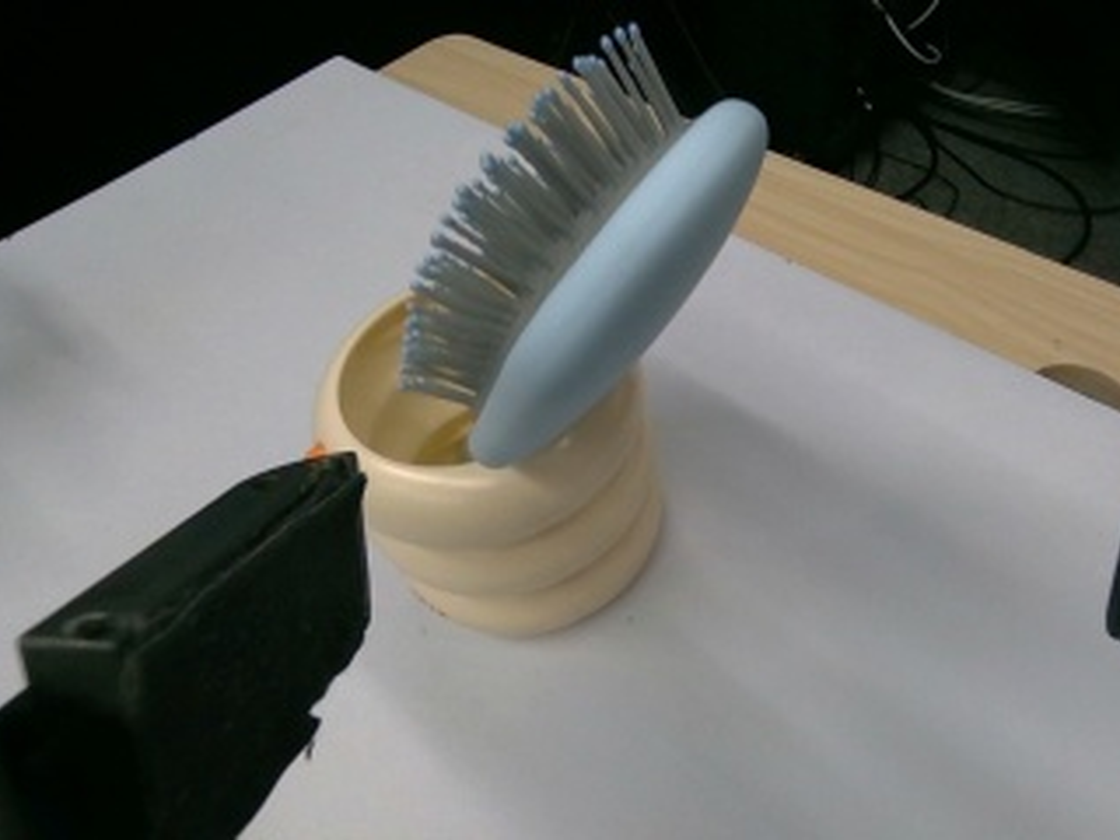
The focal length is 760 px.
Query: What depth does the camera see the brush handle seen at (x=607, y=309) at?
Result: The depth is 4.7 in.
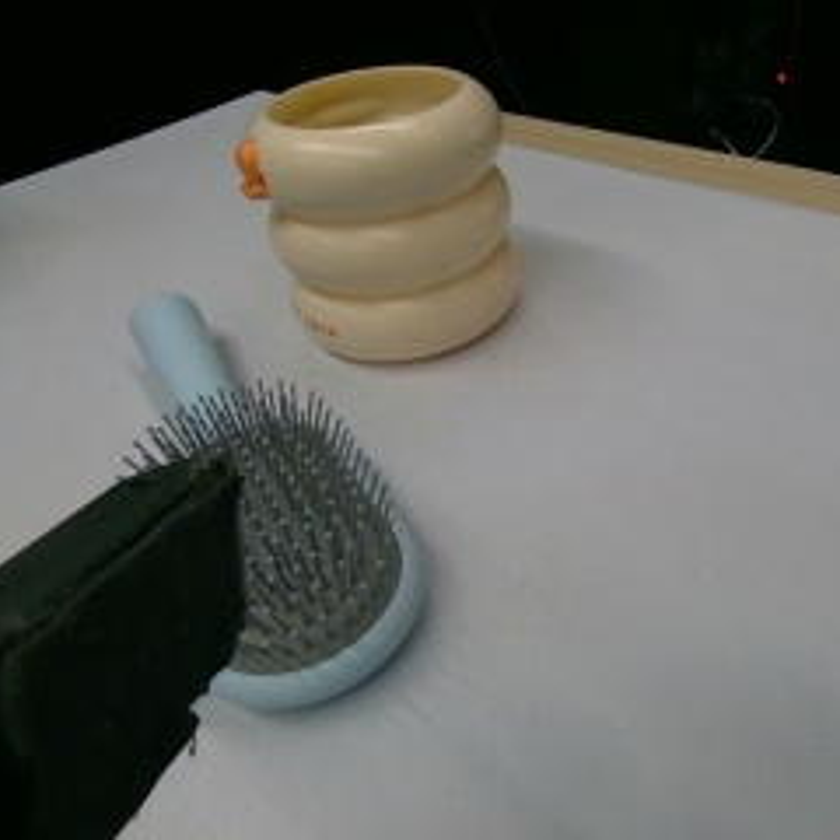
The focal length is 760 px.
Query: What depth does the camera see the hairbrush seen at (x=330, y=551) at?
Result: The depth is 8.2 in.
